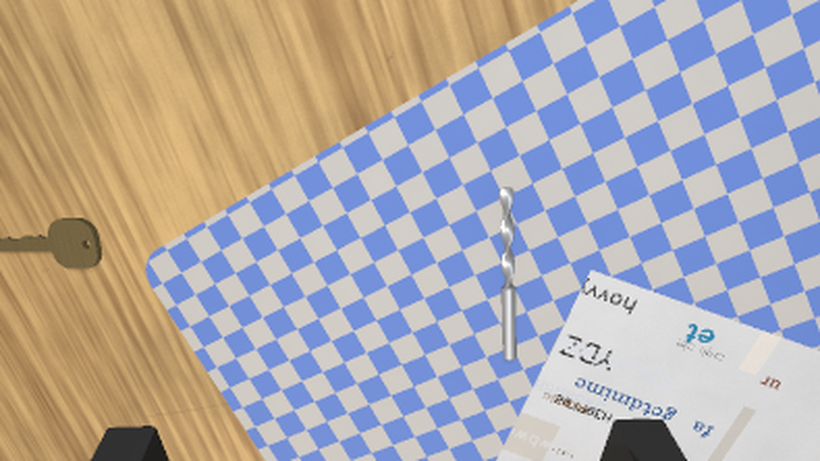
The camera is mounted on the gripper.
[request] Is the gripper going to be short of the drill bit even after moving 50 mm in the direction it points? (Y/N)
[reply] Y
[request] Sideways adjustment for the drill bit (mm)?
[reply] right: 51 mm
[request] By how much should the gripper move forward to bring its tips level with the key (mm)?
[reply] 145 mm
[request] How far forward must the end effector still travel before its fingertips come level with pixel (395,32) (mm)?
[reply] 148 mm
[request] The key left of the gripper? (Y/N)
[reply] Y
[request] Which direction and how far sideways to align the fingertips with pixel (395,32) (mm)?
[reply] right: 6 mm
